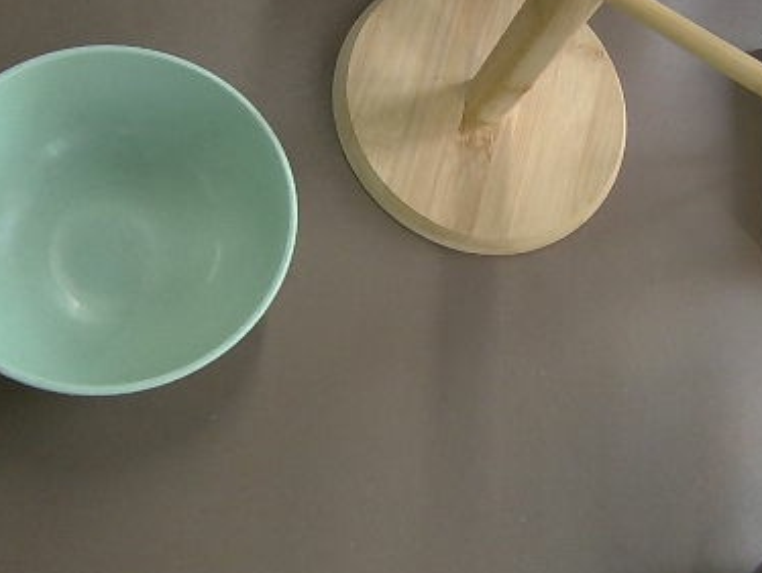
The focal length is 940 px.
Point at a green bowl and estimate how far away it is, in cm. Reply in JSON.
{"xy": [102, 209], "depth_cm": 38.8}
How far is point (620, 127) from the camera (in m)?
0.479
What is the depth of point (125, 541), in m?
0.364
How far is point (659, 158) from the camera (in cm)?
49.2
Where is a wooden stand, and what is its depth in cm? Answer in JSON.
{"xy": [477, 102], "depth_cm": 44.1}
